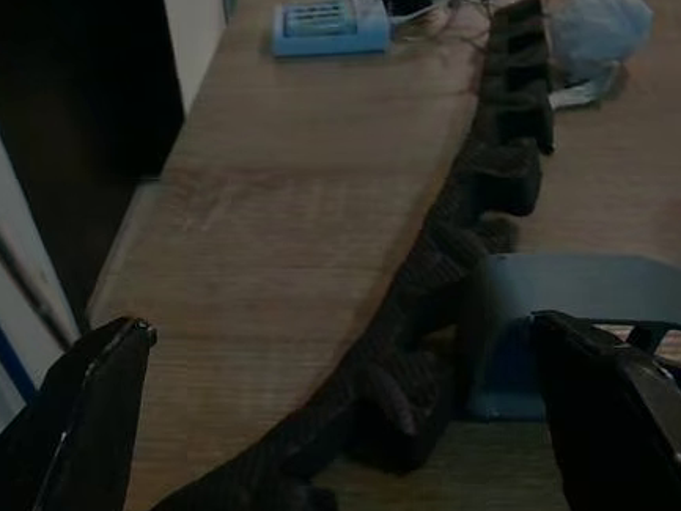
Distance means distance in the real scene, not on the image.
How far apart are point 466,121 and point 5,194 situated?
62.3 centimetres

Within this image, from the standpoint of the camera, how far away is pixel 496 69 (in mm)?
360

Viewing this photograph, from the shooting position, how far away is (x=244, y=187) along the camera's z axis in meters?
0.316

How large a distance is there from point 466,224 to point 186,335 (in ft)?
0.375

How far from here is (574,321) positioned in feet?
0.343

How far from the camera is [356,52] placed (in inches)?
17.50

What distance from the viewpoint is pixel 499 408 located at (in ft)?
0.659

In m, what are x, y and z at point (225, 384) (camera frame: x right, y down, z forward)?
(-0.039, 0.043, 0.216)

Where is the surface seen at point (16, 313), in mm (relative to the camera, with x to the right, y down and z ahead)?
(-394, 70, 760)

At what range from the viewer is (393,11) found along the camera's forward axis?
1.544 feet

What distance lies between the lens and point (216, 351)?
22.9 centimetres

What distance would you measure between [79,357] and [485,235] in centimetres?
19.8

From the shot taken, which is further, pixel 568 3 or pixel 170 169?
pixel 568 3

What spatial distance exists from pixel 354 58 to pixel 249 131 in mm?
115

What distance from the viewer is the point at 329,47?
1.447ft

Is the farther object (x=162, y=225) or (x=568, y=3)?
(x=568, y=3)

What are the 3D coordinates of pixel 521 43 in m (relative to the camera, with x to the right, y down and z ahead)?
(0.108, -0.128, 0.395)

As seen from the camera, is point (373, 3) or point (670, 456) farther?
point (373, 3)

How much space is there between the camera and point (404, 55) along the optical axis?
1.442 ft

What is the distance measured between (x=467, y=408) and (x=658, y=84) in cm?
28.3

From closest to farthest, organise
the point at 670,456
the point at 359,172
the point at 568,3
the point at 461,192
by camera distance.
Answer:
the point at 670,456 → the point at 461,192 → the point at 359,172 → the point at 568,3

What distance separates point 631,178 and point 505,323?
173mm

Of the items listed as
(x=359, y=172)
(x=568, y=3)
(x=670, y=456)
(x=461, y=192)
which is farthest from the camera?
(x=568, y=3)
